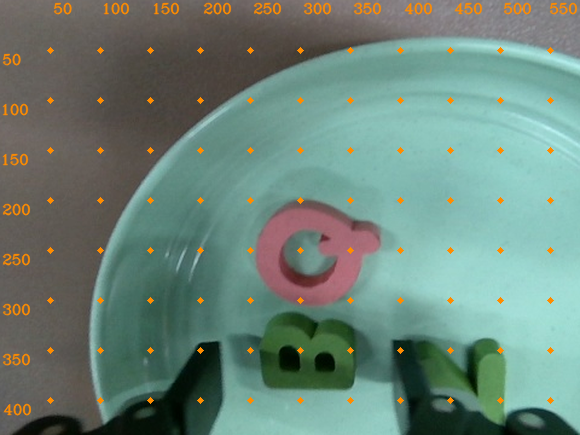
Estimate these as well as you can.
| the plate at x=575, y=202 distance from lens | 0.139 m |
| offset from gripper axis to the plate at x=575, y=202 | Right: 0.082 m, up: 0.059 m |
